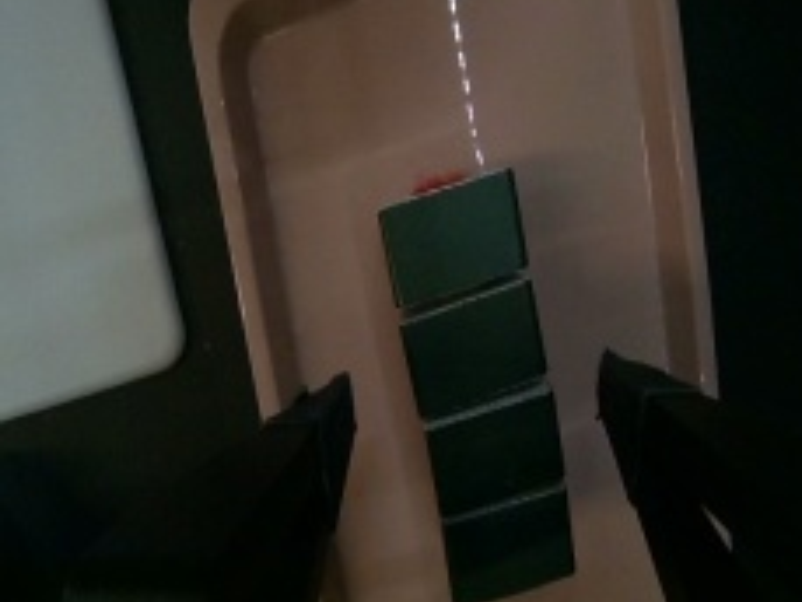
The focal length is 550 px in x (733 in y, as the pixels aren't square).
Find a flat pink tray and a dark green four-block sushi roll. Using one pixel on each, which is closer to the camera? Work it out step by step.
Flat pink tray: at (281, 92), depth ≈ 17.4 cm
Dark green four-block sushi roll: at (474, 390), depth ≈ 14.9 cm
Depths: 14.9 < 17.4
Closer to the camera: dark green four-block sushi roll
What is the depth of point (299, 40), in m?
0.173
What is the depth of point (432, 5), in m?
0.177
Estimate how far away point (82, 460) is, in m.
0.176
